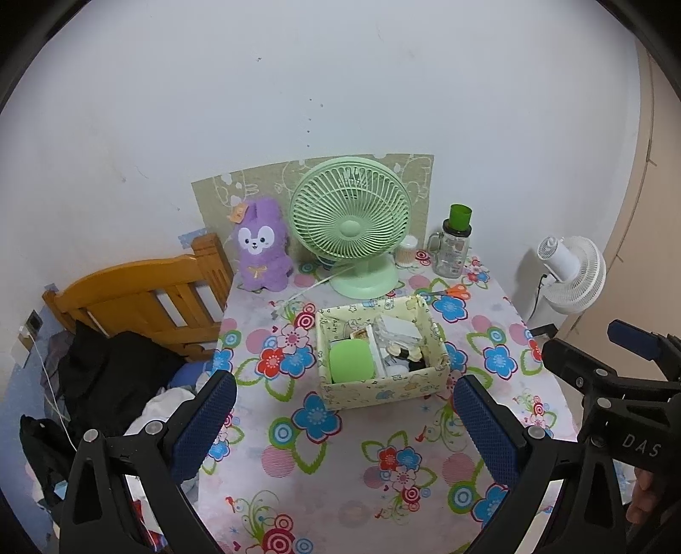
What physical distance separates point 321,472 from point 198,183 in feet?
2.15

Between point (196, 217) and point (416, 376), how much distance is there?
62.1 centimetres

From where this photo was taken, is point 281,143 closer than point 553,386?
No

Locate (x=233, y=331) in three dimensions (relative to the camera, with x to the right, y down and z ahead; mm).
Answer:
(-249, 78, 556)

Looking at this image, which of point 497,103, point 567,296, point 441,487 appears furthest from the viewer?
point 567,296

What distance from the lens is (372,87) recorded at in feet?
1.40

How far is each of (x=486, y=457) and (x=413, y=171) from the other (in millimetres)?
639

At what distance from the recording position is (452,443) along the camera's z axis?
0.35m

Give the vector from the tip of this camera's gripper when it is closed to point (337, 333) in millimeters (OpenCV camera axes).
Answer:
(-9, 34, 361)

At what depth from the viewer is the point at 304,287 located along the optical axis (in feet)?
2.13

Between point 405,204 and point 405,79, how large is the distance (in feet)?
1.05

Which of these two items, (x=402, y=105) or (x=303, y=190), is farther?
(x=402, y=105)

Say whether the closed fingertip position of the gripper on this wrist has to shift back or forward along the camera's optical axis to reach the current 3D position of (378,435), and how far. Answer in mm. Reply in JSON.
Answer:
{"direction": "forward", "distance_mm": 249}

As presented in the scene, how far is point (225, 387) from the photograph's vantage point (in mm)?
99

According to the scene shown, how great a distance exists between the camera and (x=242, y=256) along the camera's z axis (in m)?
0.59

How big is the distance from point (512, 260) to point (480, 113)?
55.7 centimetres

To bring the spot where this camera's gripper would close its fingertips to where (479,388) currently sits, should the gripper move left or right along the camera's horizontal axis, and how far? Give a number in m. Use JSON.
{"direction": "right", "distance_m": 0.057}

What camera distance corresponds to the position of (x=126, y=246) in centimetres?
57.4

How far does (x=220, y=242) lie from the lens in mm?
630

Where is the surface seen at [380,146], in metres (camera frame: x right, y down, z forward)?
(0.087, -0.349, 0.528)

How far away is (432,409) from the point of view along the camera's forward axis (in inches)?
15.91

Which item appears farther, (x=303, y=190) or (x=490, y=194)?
(x=490, y=194)

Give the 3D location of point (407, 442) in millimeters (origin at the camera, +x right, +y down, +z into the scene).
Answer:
(103, 233, 365)

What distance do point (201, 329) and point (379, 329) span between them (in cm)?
65.2

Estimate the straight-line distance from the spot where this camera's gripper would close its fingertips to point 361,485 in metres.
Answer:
0.32

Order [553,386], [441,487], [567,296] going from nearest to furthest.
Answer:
[441,487]
[553,386]
[567,296]

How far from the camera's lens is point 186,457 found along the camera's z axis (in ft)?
0.20
